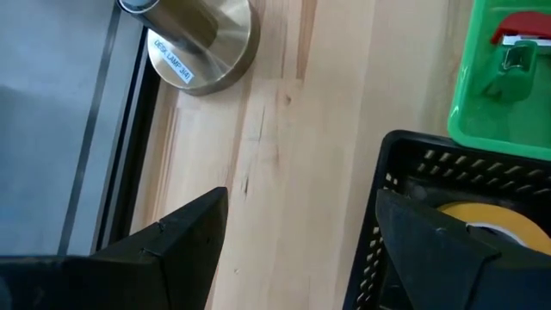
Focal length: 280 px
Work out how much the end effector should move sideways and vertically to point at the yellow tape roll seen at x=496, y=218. right 9.7 cm, down 1.9 cm
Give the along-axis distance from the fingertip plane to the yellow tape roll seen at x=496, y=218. about 2.0 cm
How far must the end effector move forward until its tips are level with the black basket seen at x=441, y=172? about 4.9 cm
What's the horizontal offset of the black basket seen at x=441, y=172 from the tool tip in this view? right 8.3 cm
